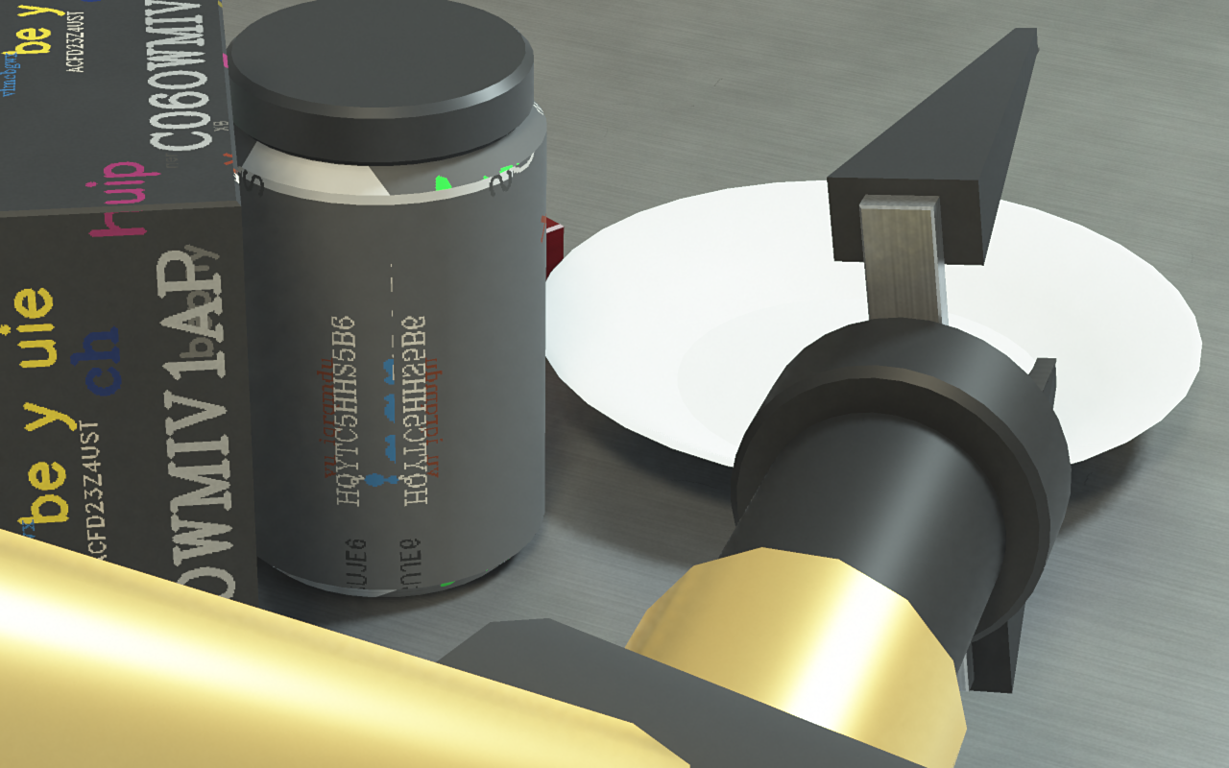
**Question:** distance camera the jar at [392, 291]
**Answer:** 30.1in

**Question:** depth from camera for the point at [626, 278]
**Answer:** 36.8in

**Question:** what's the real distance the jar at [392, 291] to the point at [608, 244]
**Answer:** 7.2in

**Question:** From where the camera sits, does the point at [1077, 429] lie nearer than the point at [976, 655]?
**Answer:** No

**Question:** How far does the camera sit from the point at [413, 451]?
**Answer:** 31.0in

